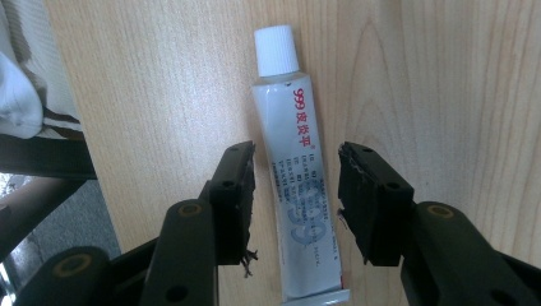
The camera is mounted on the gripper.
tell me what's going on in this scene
a white tube with a ridged cap and printed writing lies on a light wood-grain surface, between two black gripper fingers. at the left, past the edge of the surface, there's some pale fabric, dark bars and a grey floor.

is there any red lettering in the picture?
yes, there is

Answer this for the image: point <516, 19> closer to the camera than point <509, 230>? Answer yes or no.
yes

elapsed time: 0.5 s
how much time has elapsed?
0.5 seconds have elapsed.

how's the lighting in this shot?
a bit dim, but clear enough to see

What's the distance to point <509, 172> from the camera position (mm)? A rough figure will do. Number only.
122

